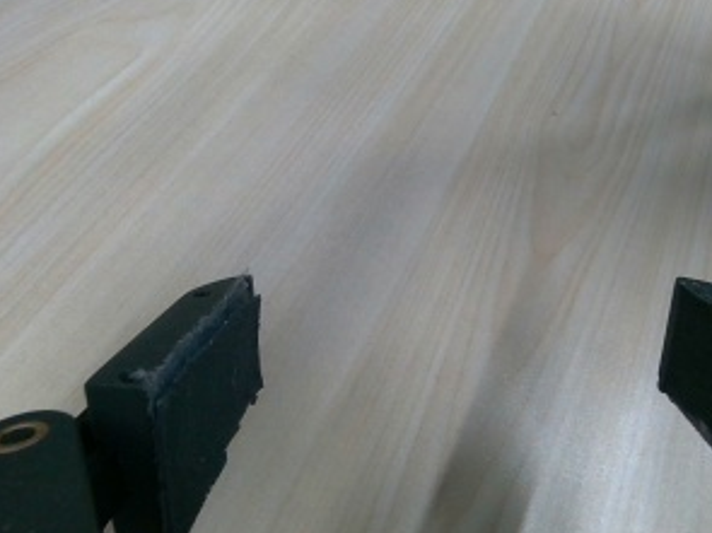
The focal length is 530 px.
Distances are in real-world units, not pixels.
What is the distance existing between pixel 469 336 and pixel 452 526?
4.9 centimetres

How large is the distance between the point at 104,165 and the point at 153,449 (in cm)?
13.1

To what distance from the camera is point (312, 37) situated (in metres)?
0.208

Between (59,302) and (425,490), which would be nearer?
(425,490)

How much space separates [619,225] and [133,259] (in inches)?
5.94

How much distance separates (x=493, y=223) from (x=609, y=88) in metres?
0.088

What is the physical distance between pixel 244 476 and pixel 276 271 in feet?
0.184

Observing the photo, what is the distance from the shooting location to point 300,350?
0.143 metres

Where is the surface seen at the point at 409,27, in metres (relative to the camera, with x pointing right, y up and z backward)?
(0.022, 0.098, -0.214)

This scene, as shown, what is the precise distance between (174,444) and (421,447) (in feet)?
0.246

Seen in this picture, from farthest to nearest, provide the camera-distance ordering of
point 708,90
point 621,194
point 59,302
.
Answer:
point 708,90
point 621,194
point 59,302

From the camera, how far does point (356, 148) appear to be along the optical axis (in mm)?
180

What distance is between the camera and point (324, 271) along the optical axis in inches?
6.12

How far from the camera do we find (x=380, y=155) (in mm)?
178

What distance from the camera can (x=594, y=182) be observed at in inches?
6.88

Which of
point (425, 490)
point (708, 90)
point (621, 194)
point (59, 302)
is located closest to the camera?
point (425, 490)

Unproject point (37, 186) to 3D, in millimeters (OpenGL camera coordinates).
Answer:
(-95, 24, -169)

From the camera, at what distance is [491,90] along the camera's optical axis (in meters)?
0.196

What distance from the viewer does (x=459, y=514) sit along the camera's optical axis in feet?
0.401

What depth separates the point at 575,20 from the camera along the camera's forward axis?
0.221 m

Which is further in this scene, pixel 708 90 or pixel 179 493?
pixel 708 90

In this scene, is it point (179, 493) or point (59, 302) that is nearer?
point (179, 493)

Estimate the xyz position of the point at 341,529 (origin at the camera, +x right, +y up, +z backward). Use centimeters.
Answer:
(-0.3, -6.1, -12.1)
